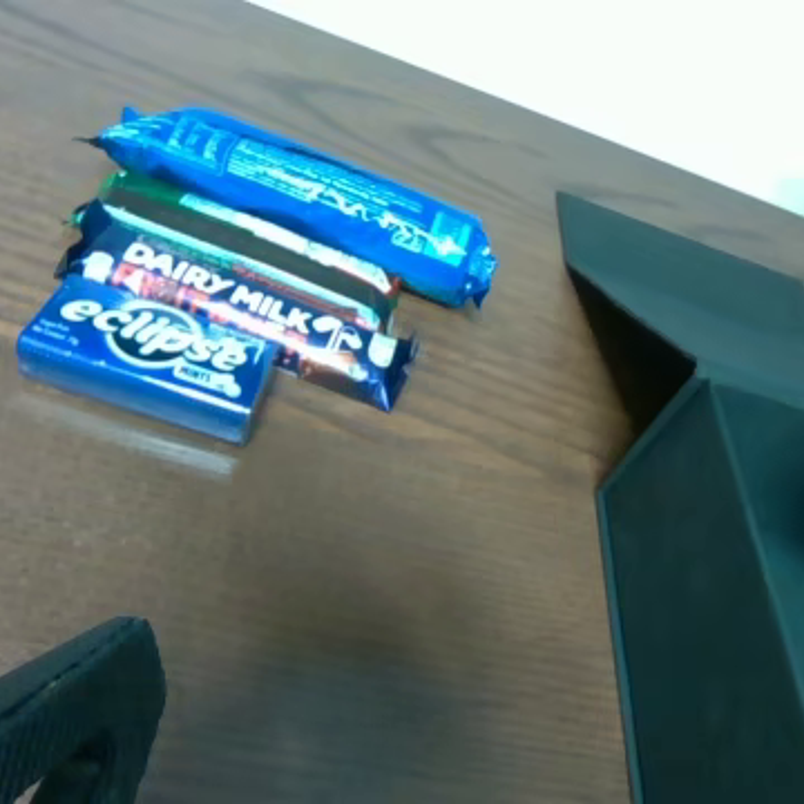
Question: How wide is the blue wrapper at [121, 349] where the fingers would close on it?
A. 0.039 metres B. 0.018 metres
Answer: A.

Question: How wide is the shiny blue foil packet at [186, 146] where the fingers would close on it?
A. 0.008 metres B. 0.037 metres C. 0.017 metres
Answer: B.

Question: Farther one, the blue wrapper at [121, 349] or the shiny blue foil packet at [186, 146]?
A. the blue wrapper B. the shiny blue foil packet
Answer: B.

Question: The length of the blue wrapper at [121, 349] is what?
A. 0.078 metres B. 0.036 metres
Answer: A.

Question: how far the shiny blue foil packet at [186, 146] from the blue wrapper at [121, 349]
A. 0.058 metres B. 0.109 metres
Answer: B.

